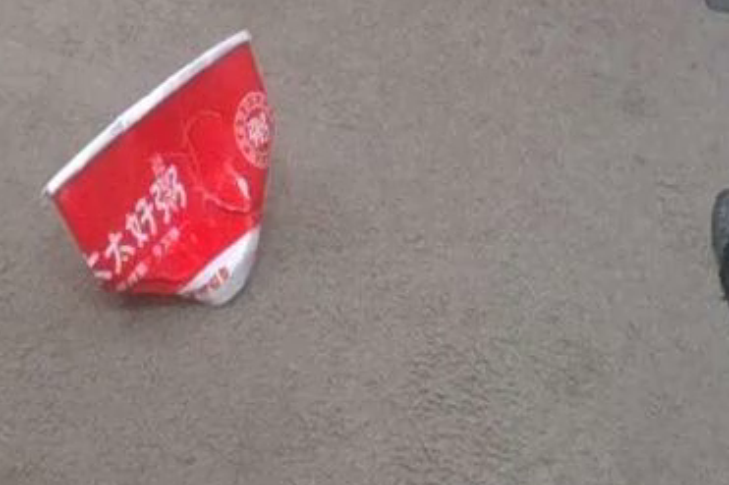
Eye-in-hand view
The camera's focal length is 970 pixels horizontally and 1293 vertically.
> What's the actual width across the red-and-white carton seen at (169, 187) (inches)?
Roughly 5.3 inches.
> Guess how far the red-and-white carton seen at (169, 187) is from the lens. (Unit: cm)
Roughly 57.5 centimetres.
